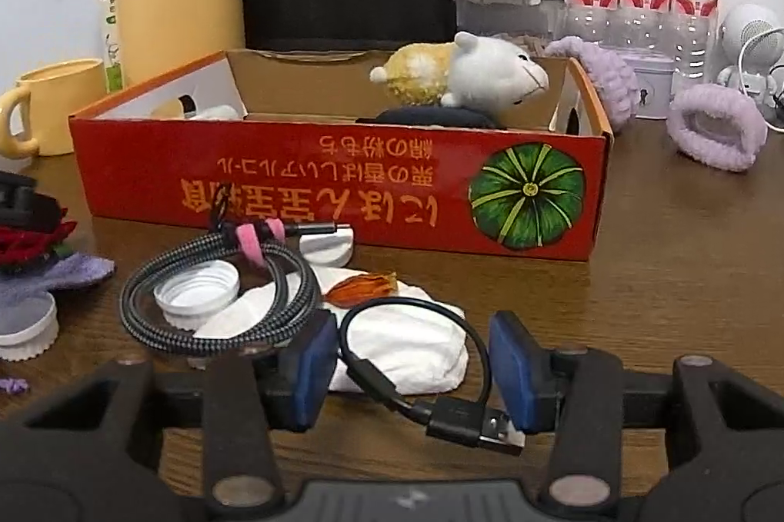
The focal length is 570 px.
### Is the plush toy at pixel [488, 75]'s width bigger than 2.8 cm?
Yep.

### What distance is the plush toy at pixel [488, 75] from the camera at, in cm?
34.0 cm.

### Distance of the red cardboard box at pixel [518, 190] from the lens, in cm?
28.7 cm.

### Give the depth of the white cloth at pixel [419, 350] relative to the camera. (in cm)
21.2 cm.

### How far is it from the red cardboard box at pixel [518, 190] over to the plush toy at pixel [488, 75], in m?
0.087 m.

